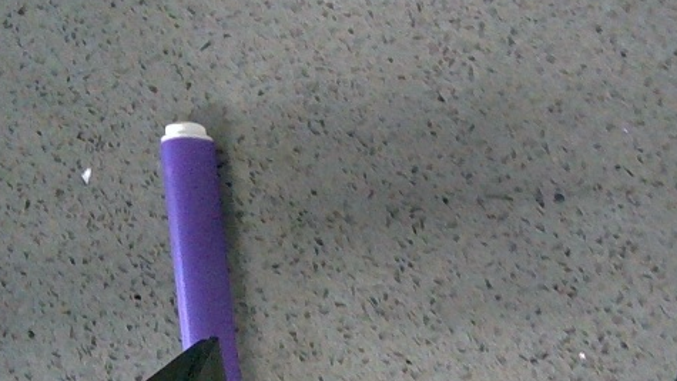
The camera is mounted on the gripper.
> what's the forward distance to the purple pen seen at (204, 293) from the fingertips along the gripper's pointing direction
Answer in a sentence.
Counting only the direction the gripper points, the purple pen seen at (204, 293) is ahead of the jaw tips by 55 mm.
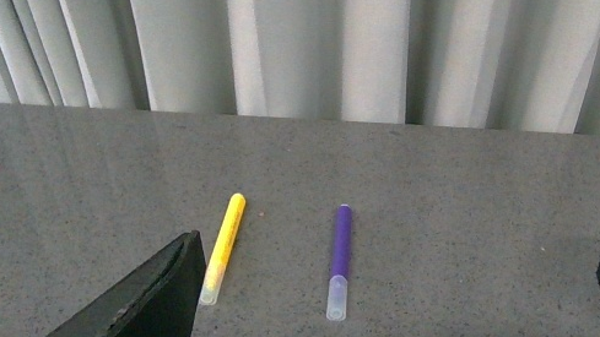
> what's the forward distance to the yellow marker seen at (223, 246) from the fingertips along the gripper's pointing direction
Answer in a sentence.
Counting only the direction the gripper points, the yellow marker seen at (223, 246) is ahead of the jaw tips by 256 mm.
